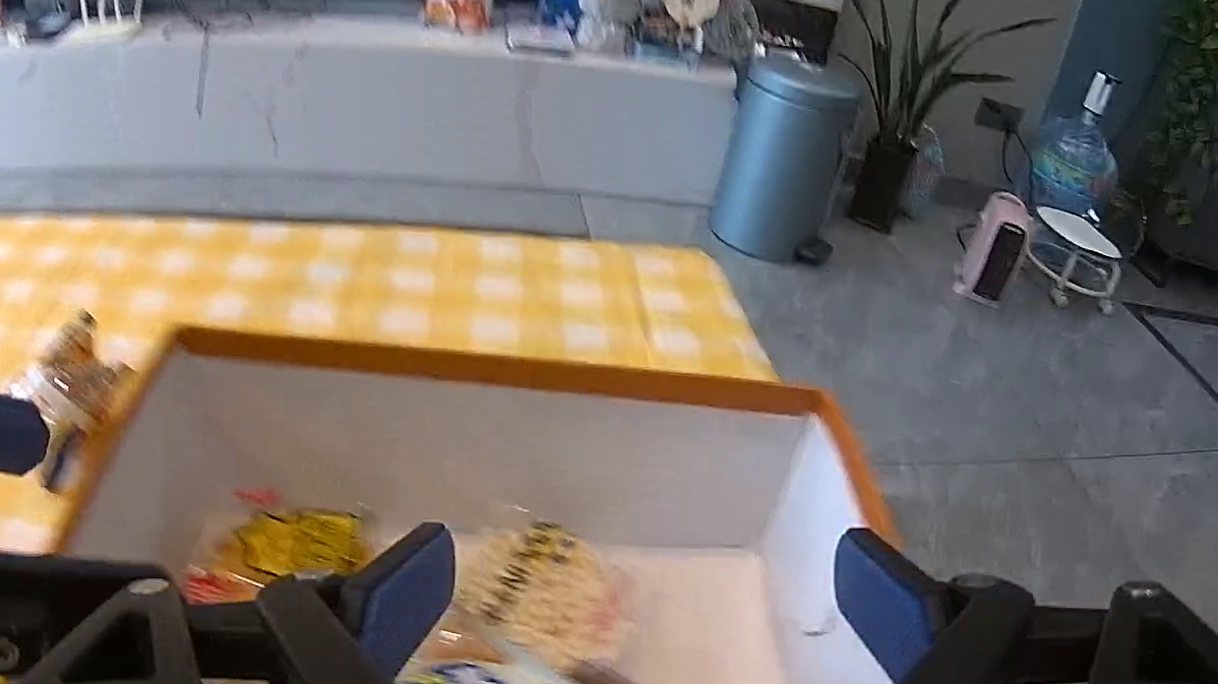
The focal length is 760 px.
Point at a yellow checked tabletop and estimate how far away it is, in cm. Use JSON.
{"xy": [353, 282], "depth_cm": 53.0}
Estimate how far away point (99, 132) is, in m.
1.314
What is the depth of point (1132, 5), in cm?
179.7
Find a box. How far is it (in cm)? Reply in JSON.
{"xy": [496, 373], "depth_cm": 31.0}
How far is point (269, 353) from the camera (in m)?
0.290
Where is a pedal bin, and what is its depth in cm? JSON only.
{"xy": [782, 161], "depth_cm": 149.6}
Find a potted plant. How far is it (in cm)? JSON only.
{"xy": [903, 78], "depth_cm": 170.5}
